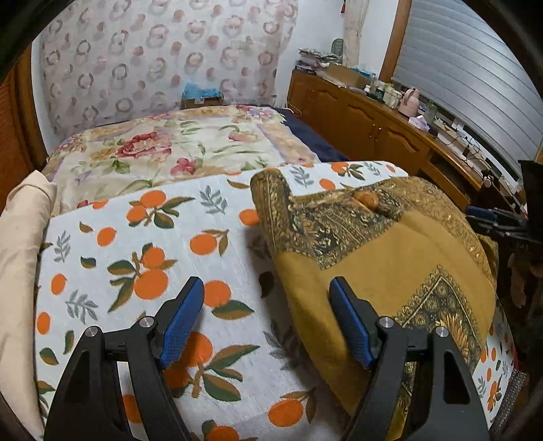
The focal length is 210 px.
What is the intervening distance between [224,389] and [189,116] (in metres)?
1.196

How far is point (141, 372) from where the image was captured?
0.156ft

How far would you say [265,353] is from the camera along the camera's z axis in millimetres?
118

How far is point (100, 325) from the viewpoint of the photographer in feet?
0.334

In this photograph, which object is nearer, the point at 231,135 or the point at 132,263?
the point at 132,263

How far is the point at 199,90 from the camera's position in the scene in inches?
56.66

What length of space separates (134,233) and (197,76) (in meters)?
1.864

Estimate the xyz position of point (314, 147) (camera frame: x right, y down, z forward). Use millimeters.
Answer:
(230, -399, 945)

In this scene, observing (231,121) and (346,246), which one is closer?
(346,246)

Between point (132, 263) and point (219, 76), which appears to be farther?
point (219, 76)

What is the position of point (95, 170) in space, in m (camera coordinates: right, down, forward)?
(-0.667, -0.233, 0.597)

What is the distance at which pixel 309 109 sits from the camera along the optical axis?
5.677ft

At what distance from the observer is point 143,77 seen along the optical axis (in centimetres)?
114.6

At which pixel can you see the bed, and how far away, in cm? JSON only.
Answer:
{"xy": [190, 149], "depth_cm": 75.0}

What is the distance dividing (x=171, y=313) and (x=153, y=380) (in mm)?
36

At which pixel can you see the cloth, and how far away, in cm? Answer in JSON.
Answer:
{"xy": [384, 265], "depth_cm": 15.1}

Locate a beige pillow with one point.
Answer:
[20,244]

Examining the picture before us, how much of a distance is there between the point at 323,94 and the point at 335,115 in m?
0.247

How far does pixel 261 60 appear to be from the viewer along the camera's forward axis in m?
1.473

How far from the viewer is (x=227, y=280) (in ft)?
0.482

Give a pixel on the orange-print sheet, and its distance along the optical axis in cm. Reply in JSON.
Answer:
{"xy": [136, 258], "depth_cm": 14.3}
